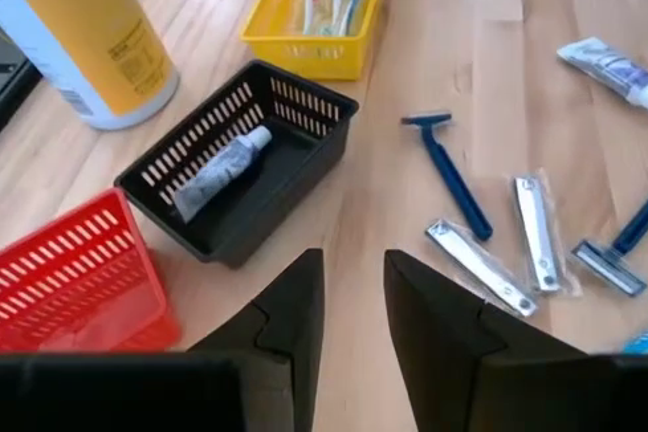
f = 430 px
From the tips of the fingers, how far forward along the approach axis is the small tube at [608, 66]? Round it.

0.25 meters or so.

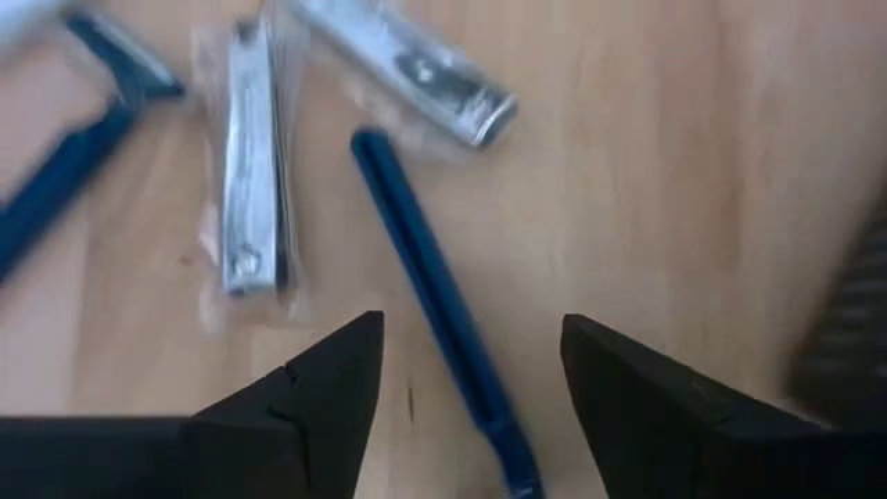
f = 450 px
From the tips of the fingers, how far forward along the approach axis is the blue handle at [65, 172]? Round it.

0.03 meters or so.

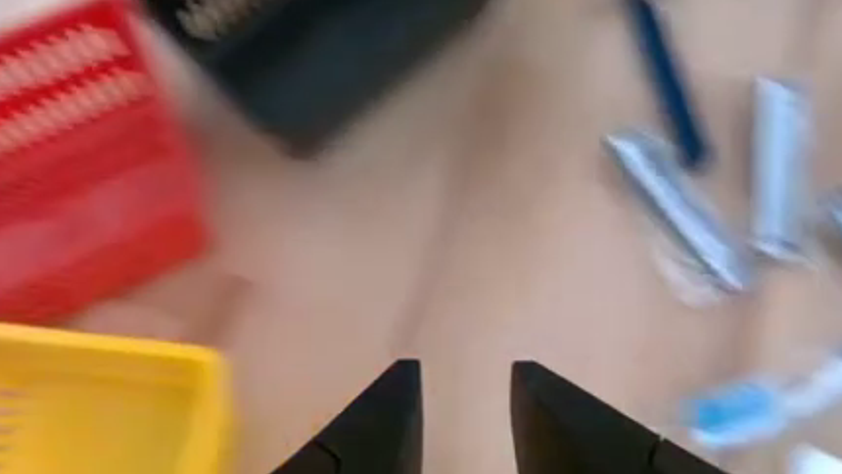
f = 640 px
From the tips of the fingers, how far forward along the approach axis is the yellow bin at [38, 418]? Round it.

0.12 meters or so.

